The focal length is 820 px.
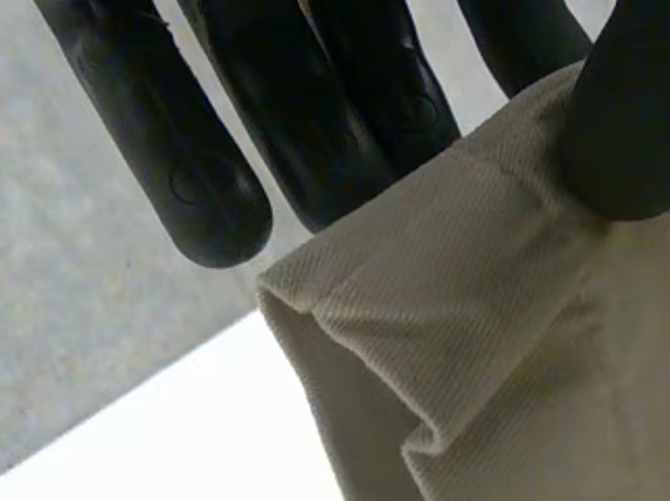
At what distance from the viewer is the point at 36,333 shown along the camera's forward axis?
0.643 meters

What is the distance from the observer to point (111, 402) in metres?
0.669

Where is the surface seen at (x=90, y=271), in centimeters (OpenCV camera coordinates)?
(-18.5, 1.6, 65.4)

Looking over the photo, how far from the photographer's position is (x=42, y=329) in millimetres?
645

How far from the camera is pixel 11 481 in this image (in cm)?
62.5

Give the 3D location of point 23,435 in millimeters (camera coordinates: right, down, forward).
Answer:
(-233, 140, 647)

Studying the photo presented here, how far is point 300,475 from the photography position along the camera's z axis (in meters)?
0.496

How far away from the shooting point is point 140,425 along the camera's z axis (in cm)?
61.9

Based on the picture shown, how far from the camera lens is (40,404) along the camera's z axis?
25.58 inches

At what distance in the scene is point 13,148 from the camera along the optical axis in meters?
0.623

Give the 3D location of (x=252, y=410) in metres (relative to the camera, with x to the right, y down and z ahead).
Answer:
(-0.055, 0.111, 0.578)

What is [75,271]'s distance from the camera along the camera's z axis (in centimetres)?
65.0
